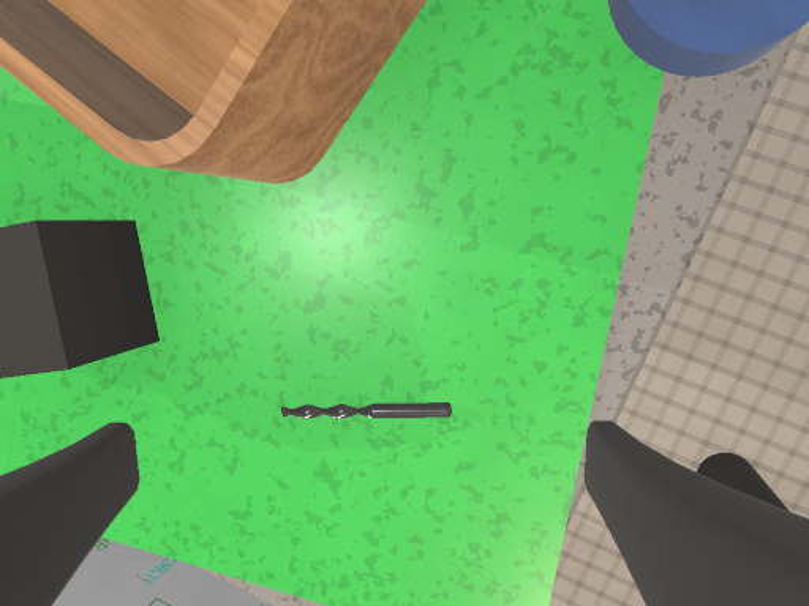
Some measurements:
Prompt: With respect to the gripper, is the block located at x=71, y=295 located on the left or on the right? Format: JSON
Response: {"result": "left"}

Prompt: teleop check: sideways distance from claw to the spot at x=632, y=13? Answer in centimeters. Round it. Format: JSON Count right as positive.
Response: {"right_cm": 7}

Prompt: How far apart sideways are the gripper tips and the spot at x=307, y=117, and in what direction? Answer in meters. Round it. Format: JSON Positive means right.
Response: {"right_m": -0.02}

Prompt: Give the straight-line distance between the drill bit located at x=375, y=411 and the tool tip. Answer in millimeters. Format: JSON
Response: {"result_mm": 67}

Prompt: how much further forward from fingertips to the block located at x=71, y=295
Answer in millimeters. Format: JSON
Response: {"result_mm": 57}

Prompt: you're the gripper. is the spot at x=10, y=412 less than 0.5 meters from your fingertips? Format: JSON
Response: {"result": true}

